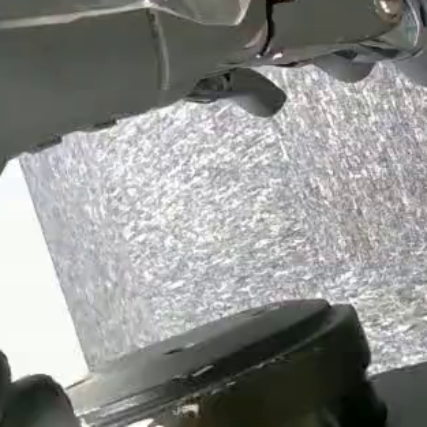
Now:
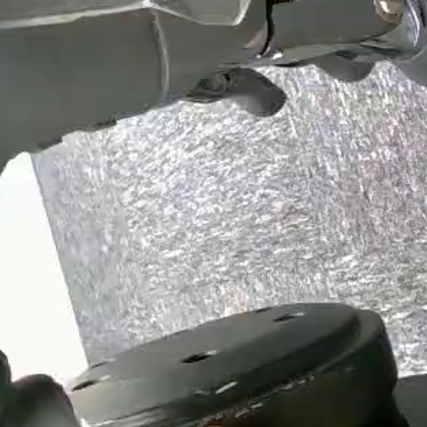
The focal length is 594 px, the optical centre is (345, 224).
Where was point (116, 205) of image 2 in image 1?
[118, 241]
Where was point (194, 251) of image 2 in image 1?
[196, 281]
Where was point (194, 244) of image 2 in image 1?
[196, 274]
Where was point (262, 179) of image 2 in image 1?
[258, 204]
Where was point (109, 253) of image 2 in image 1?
[114, 288]
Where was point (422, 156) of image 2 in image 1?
[410, 169]
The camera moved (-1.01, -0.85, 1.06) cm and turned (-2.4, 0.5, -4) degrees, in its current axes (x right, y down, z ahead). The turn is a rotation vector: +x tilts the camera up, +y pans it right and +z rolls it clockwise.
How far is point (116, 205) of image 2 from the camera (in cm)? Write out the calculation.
Match in image 1: (118, 241)
Lens distortion: small
Corrected for the turn = (118, 241) rotated by (2.4, -0.5, 4) degrees = (112, 200)
Parallax in y = 200 - 205 = -5 px, too small to triangulate
Depth by eye ≈ 89.1 cm
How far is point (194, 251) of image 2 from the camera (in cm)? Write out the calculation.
Match in image 1: (196, 281)
Lens distortion: small
Corrected for the turn = (196, 281) rotated by (2.4, -0.5, 4) degrees = (188, 245)
Parallax in x = 188 - 194 = -6 px, too small to triangulate
Depth by eye ≈ 79.4 cm
